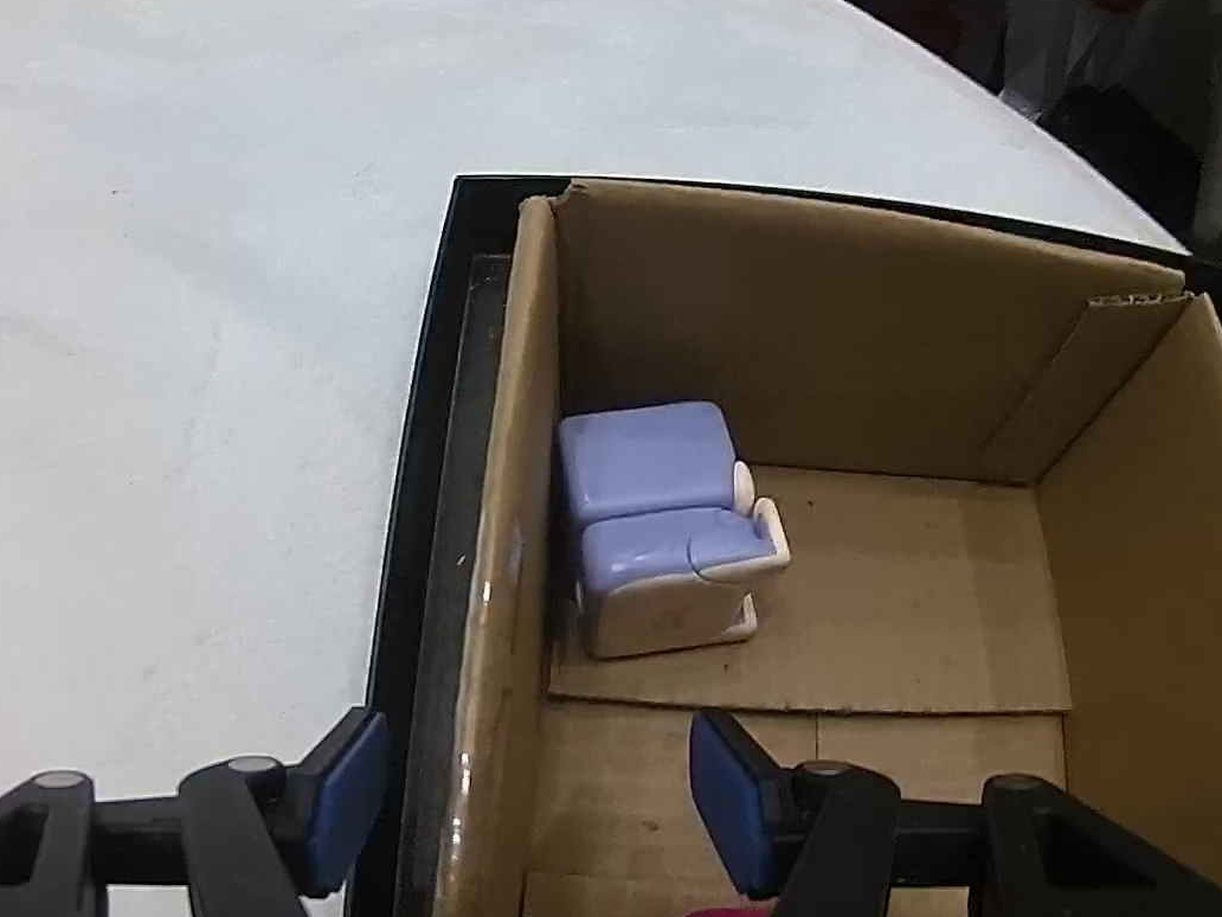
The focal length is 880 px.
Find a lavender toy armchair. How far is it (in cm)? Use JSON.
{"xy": [671, 531], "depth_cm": 17.9}
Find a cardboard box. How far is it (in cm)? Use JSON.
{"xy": [1001, 440], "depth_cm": 20.9}
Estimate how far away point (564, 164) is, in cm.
29.5
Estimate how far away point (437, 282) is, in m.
0.23
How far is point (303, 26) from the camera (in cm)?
34.6
